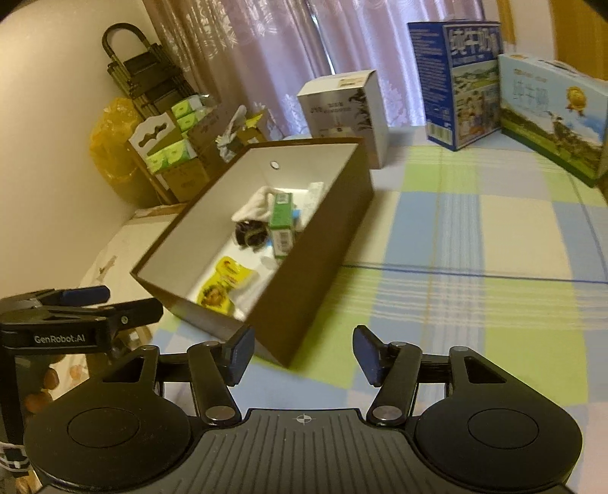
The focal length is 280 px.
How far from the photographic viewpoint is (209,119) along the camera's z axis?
3.863 feet

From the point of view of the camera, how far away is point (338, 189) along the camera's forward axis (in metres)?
0.356

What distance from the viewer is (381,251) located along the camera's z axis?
15.93 inches

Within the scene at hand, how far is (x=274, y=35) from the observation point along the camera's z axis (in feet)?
3.902

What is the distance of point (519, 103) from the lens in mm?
403

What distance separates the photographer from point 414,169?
50.7cm

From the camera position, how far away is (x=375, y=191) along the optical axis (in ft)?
1.636

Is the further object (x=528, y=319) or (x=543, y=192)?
(x=543, y=192)

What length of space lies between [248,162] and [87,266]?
1.397m

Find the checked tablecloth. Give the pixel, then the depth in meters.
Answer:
[474,247], 0.353 meters

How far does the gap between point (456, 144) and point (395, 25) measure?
3.382 feet

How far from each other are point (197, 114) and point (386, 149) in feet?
3.721

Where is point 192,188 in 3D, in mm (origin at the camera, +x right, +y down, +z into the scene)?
(-527, -351, 1247)

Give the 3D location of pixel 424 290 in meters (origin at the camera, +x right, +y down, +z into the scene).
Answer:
(0.155, 0.035, 0.341)

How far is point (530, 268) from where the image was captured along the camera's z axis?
298mm

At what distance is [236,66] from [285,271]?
1.689 meters

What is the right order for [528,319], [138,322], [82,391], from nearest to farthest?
[82,391] < [138,322] < [528,319]

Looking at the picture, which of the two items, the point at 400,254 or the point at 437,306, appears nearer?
the point at 437,306
